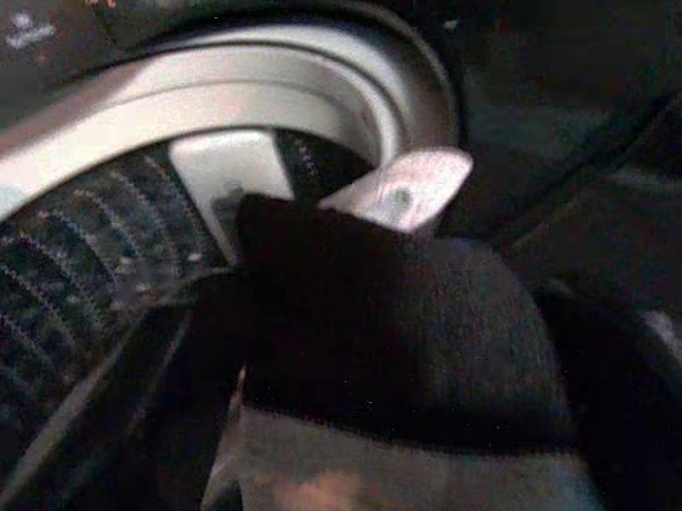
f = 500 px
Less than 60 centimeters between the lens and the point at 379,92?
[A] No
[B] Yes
[B] Yes
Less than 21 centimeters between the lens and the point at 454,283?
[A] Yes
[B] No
[A] Yes
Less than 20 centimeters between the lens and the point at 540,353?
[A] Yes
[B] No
[A] Yes
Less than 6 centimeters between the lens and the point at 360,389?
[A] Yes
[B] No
[B] No
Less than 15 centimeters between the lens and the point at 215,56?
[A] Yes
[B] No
[B] No
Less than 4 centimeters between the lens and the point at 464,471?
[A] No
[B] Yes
[A] No
